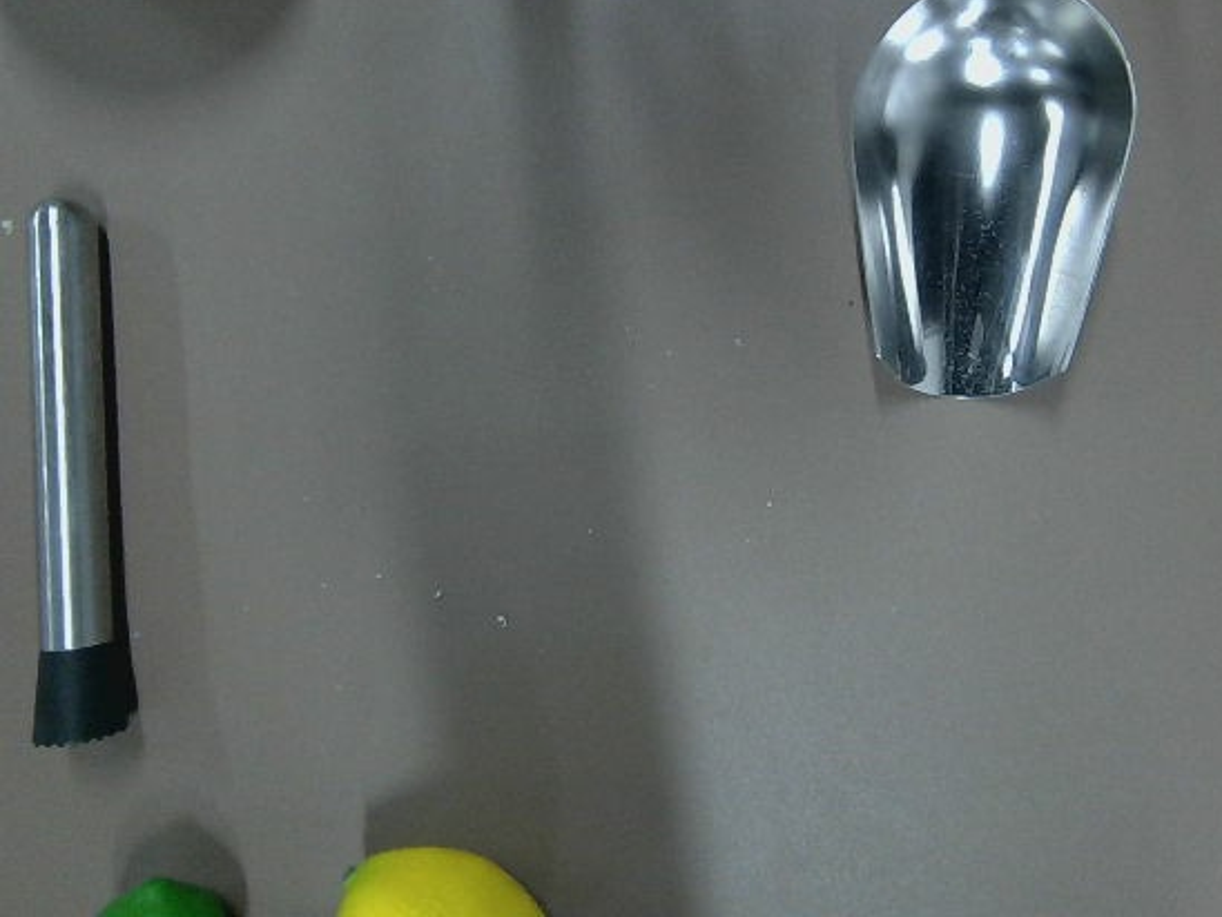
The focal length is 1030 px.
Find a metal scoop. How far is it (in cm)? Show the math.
Location: (993, 103)
Opposite edges: (855, 121), (1131, 121)
Size in pixels = 1131 - 855 = 276 px
Real size ≈ 9.4 cm
Distance = focal length · real size / size in pixels = 1030 · 9.4 / 276 = 35.1 cm
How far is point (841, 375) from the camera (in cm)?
39.3
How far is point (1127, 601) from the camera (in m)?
0.385
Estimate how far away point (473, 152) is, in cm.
40.3
